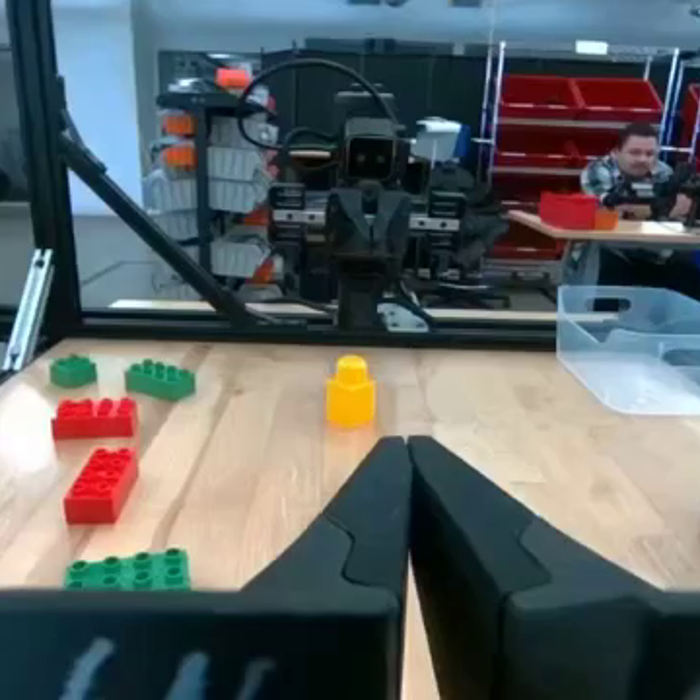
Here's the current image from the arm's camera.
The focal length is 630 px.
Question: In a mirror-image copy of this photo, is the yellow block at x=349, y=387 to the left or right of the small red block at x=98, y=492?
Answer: Left.

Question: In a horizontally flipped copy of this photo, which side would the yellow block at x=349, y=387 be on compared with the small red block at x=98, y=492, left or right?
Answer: Left.

